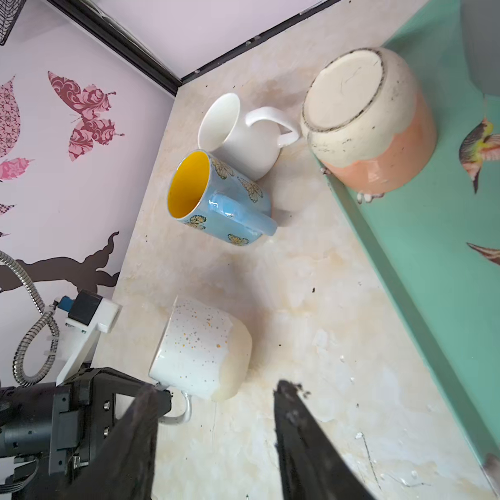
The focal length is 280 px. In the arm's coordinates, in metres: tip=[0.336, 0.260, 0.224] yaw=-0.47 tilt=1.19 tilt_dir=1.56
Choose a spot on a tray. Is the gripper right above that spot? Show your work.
Tray: pixel (431, 225)
Going straight down, the gripper lands at: (406, 401)
Error right in the picture ≈ 0.059 m
Error up in the picture ≈ 0.120 m
Picture right, in the arm's axes = (cos(yaw), sin(yaw)) = (cos(-0.47), sin(-0.47)) = (0.892, -0.453)
Picture up, in the arm's axes = (-sin(yaw), cos(yaw)) = (0.453, 0.892)
Move = error right · picture right + error up · picture up = 0.059 · (0.892, -0.453) + 0.120 · (0.453, 0.892) = (0.107, 0.080) m
Goal = tip + move = (0.336, 0.260) + (0.107, 0.080) = (0.443, 0.340) m
Length of the move = √(0.107² + 0.080²) = 0.134 m
Lined up (within 0.02 m)? 0.134 ≥ 0.02, so no
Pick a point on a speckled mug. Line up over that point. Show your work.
Speckled mug: pixel (197, 346)
Going straight down, the gripper lands at: (406, 401)
Error right in the picture ≈ -0.146 m
Error up in the picture ≈ 0.046 m
Picture right, in the arm's axes = (cos(yaw), sin(yaw)) = (cos(-0.47), sin(-0.47)) = (0.892, -0.453)
Picture up, in the arm's axes = (-sin(yaw), cos(yaw)) = (0.453, 0.892)
Move = error right · picture right + error up · picture up = -0.146 · (0.892, -0.453) + 0.046 · (0.453, 0.892) = (-0.109, 0.107) m
Goal = tip + move = (0.336, 0.260) + (-0.109, 0.107) = (0.227, 0.367) m
Length of the move = √((-0.109)² + 0.107²) = 0.153 m
Lined up already (within 0.02 m)? 0.153 ≥ 0.02, so no
